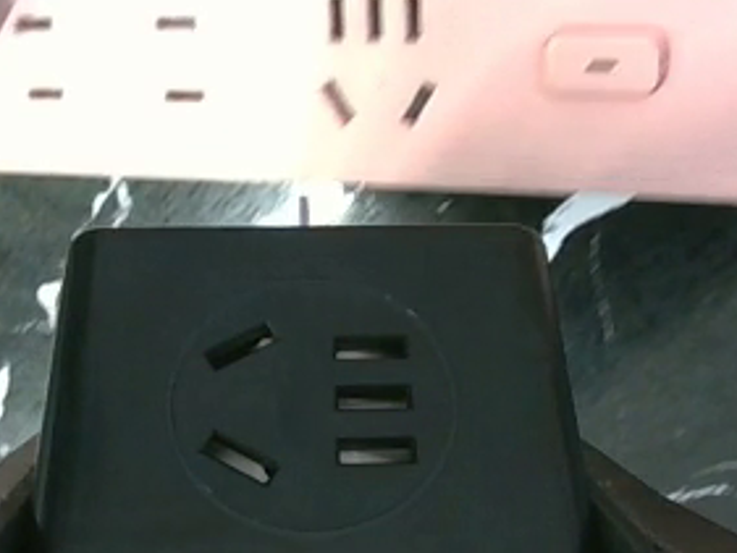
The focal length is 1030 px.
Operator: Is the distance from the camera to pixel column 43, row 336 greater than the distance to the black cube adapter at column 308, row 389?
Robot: yep
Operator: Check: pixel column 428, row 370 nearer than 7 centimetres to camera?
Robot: nope
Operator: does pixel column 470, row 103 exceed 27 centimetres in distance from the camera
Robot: nope
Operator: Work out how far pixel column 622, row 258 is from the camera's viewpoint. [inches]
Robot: 8.1 inches.
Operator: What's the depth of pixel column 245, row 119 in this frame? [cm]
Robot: Roughly 17.9 centimetres.
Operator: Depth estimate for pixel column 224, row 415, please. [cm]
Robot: The camera is 10.8 centimetres from pixel column 224, row 415.
